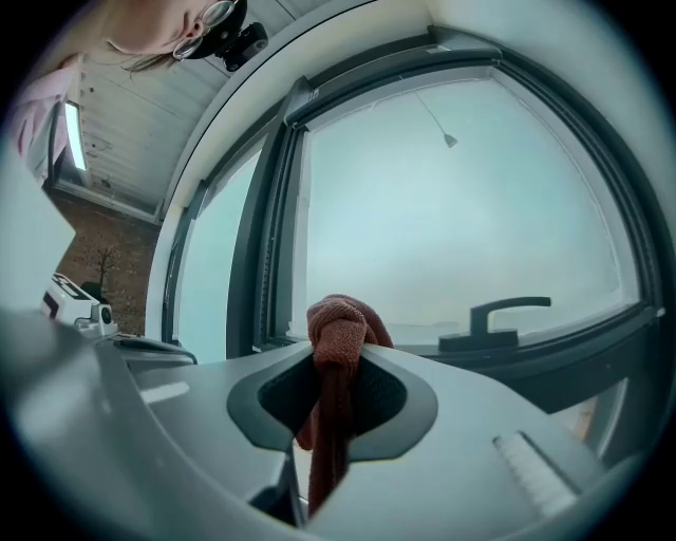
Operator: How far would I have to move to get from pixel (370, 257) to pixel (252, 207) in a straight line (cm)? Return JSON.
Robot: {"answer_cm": 33.7}
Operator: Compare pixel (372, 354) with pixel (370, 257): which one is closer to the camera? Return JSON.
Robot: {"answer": "pixel (372, 354)"}
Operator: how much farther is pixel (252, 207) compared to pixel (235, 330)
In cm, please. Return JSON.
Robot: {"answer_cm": 7.2}
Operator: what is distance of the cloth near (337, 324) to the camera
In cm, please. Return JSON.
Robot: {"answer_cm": 9.1}
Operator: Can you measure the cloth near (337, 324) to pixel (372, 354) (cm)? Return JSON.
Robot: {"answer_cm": 2.6}
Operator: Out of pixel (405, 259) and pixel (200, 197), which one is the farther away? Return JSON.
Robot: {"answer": "pixel (200, 197)"}
